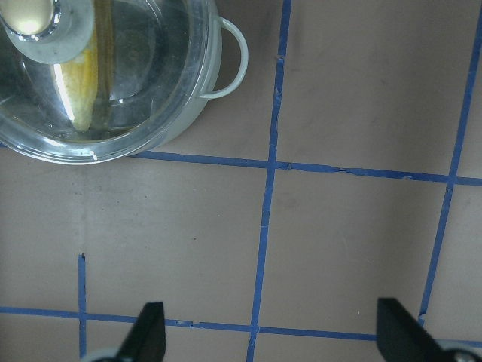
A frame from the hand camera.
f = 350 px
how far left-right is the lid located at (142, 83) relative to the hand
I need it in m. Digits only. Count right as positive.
-0.121

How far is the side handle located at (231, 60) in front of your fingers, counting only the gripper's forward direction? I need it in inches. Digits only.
11.3

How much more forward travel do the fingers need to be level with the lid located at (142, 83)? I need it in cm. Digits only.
23.6

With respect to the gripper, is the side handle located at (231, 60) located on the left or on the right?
left

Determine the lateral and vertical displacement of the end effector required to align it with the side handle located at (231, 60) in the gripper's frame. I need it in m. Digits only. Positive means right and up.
(-0.026, 0.173)

